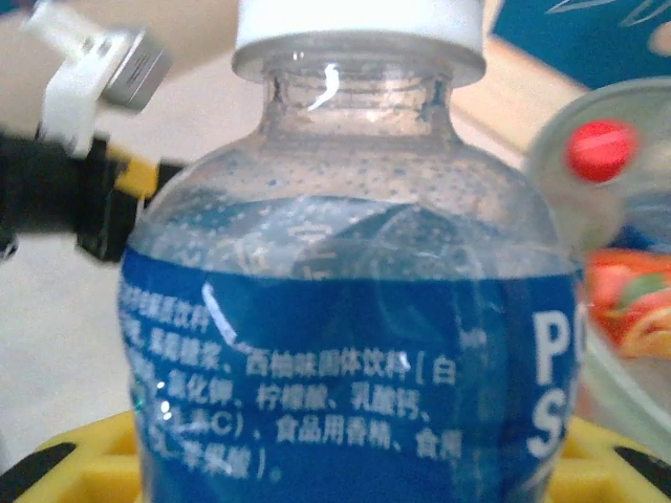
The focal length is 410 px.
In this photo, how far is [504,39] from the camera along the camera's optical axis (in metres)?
0.537

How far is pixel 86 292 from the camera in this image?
0.459 metres

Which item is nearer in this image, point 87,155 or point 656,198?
point 87,155

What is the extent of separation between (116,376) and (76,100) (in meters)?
0.299

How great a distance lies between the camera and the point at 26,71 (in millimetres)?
553

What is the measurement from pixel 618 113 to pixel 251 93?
52.7cm

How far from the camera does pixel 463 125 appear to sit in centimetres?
64.4

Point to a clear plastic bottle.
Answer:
(346, 346)

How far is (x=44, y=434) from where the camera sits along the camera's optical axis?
0.384 meters

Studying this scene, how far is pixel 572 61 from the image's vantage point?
49.4 centimetres

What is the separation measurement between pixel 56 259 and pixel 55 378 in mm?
144

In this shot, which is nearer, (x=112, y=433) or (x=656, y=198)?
(x=112, y=433)

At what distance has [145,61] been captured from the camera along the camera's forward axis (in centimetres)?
23.0

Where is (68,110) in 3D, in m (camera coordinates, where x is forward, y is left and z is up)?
(0.219, 0.143, 0.076)

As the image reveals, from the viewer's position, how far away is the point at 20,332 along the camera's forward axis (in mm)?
432

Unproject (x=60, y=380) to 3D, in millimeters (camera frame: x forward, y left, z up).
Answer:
(409, 274, -130)

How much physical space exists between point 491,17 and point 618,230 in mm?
401
